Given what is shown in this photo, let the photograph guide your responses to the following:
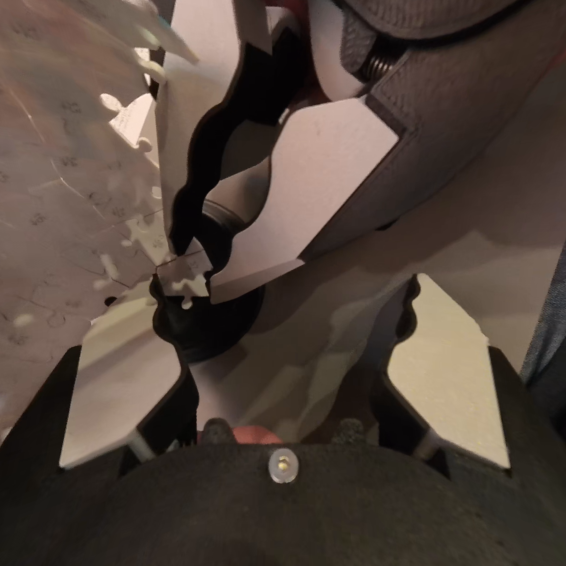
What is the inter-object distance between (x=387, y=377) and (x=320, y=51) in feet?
0.310

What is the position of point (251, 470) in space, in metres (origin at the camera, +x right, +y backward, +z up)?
(-0.006, -0.047, -0.036)

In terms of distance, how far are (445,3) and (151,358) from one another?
10.0cm

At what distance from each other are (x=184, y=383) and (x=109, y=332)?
0.119 ft

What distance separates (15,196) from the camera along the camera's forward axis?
0.259 ft

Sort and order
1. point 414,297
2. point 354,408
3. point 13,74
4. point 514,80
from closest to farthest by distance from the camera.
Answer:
point 514,80 → point 13,74 → point 414,297 → point 354,408

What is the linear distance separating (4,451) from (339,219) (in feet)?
0.305

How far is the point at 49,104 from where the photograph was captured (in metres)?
0.074

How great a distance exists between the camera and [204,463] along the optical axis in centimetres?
4.8

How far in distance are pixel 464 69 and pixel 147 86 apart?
89 mm

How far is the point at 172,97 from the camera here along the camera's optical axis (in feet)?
0.264

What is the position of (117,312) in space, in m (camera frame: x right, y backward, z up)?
(-0.060, -0.094, -0.011)

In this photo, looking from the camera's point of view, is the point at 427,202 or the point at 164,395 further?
the point at 427,202

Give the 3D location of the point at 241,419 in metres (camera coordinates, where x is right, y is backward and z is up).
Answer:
(-0.022, -0.133, -0.073)

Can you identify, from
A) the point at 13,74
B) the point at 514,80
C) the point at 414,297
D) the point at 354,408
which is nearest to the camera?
the point at 514,80

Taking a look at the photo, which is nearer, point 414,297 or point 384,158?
point 384,158

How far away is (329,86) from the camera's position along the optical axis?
8.1cm

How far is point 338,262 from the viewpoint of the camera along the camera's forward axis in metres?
0.138

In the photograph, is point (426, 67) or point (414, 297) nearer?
point (426, 67)

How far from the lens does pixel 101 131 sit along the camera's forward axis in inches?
3.62

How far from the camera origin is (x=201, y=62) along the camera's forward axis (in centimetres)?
7.2

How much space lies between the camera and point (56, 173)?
85 mm
